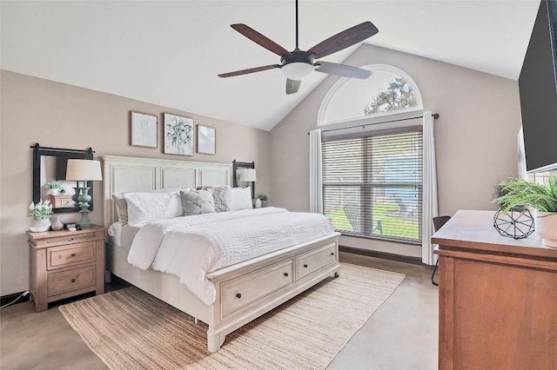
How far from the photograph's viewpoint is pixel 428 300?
2.84 meters

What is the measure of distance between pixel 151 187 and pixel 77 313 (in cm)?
172

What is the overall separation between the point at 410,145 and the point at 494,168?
108cm

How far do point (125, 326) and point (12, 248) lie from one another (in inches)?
61.2

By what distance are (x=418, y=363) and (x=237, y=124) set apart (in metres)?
4.42

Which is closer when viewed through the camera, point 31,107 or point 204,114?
point 31,107

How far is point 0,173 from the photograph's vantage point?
268cm

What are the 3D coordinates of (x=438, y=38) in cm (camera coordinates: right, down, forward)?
(177, -163, 301)

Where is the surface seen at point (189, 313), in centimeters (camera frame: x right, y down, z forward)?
(-73, 106, 224)

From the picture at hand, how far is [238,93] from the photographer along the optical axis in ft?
14.4

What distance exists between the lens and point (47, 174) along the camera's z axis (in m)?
2.98

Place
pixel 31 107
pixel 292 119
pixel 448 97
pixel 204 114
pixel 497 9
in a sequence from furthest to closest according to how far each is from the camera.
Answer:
pixel 292 119
pixel 204 114
pixel 448 97
pixel 31 107
pixel 497 9

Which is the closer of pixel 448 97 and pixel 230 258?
pixel 230 258

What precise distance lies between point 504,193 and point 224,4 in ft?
11.8

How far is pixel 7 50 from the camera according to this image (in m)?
2.57

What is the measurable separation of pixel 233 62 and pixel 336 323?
3372mm

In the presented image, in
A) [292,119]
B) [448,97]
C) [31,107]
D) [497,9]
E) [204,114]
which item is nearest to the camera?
[497,9]

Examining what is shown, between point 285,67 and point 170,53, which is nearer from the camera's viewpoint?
point 285,67

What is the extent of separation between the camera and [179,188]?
157 inches

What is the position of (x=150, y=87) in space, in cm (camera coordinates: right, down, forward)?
(-170, -130, 361)

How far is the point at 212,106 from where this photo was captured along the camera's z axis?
445 cm

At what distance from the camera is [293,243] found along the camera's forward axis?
9.35 feet

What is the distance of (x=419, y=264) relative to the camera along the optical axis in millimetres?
4066
